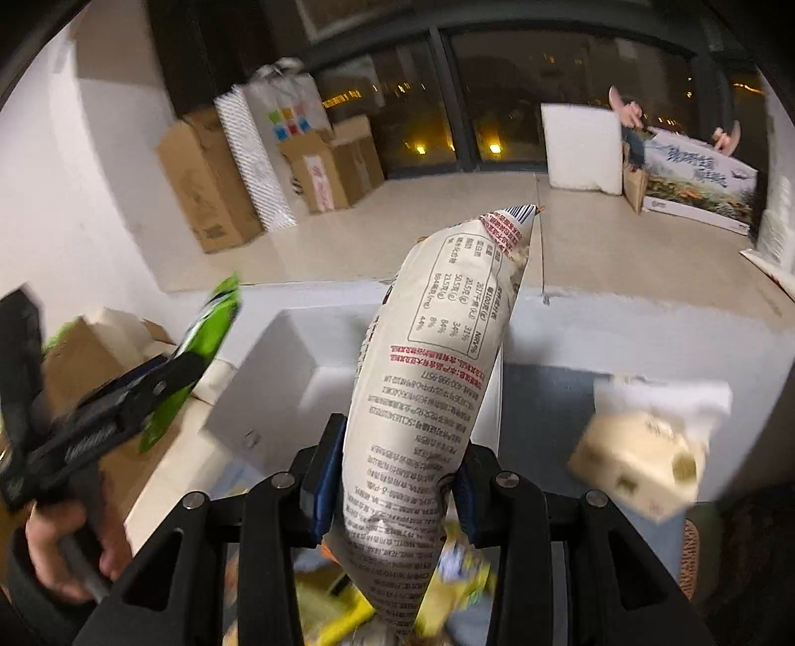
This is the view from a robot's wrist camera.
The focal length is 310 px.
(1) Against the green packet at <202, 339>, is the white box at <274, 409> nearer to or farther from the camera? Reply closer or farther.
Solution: farther
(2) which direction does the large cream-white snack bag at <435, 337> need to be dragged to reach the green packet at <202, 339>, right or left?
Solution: left
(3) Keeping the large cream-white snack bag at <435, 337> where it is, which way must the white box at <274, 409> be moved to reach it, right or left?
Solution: right
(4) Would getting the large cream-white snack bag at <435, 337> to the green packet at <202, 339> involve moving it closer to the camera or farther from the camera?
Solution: farther
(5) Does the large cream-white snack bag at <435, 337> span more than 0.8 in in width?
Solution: yep
